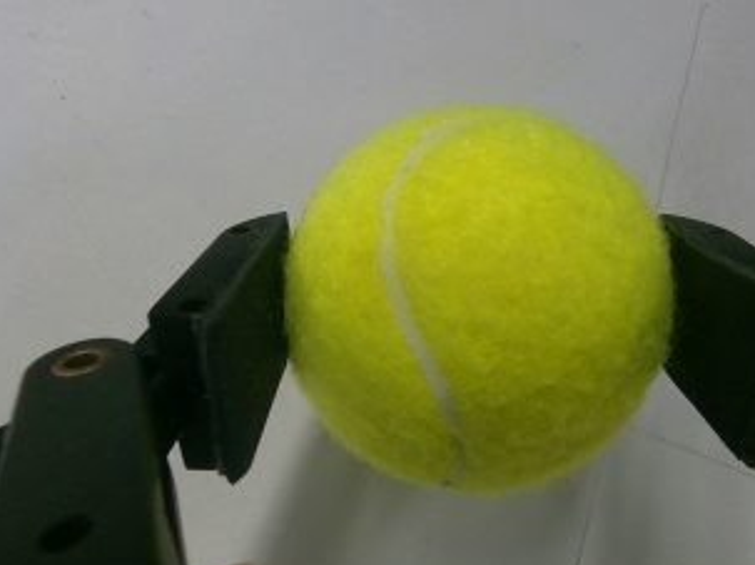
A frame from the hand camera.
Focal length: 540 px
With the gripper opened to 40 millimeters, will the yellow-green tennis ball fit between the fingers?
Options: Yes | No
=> No
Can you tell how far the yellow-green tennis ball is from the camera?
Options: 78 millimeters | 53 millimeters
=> 78 millimeters
